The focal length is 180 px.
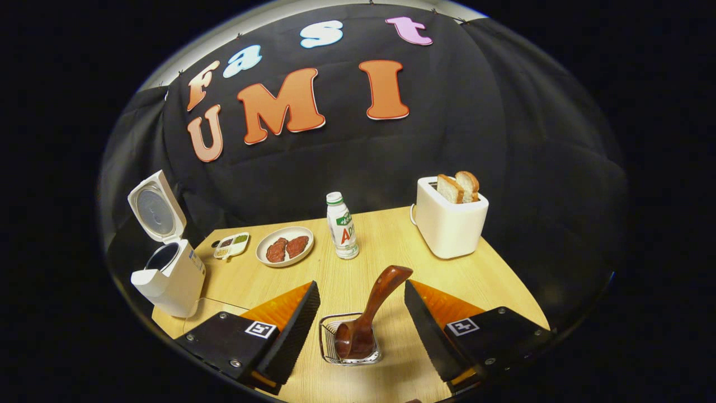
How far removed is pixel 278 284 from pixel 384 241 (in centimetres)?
32.3

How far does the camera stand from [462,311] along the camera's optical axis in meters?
0.081

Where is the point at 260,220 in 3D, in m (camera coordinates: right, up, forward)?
(-0.493, -0.082, 0.791)

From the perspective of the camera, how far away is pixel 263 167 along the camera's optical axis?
0.647m

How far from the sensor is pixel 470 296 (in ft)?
0.868

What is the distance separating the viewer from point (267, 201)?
0.731m

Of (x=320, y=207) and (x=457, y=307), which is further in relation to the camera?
(x=320, y=207)

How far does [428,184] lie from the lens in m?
0.436

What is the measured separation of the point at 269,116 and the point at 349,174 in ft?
1.352

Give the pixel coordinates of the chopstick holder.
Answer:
(330, 344)

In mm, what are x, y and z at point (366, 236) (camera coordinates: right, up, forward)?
(20, -108, 545)

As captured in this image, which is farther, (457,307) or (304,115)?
(304,115)

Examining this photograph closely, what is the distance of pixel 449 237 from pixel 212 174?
3.270 feet

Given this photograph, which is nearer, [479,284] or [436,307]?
[436,307]

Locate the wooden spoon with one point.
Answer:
(369, 313)

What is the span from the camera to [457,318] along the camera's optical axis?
0.246ft

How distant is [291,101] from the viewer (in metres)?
0.509

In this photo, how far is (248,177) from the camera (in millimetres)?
668

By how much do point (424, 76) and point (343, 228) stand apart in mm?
658
